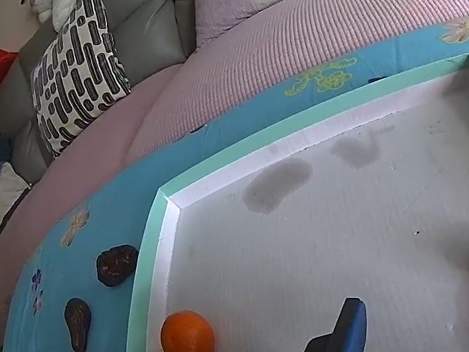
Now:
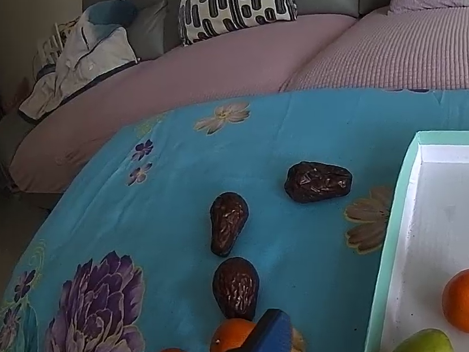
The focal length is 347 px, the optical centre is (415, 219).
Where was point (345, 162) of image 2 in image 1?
[137, 234]
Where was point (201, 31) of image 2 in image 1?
[61, 140]
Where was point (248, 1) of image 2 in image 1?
[86, 95]
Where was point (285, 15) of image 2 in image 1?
[120, 93]
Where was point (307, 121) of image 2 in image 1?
[118, 204]
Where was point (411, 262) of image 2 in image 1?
[167, 313]
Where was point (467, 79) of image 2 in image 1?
[239, 94]
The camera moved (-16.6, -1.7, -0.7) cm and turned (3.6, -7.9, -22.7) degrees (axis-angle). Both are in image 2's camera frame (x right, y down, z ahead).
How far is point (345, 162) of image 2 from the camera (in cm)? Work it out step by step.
In image 1: (137, 234)
Lens distortion: too large to triangulate
Depth by eye ≈ 31.5 cm
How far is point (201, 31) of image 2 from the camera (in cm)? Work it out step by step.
In image 1: (61, 140)
Lens distortion: too large to triangulate
Depth by eye ≈ 72.4 cm
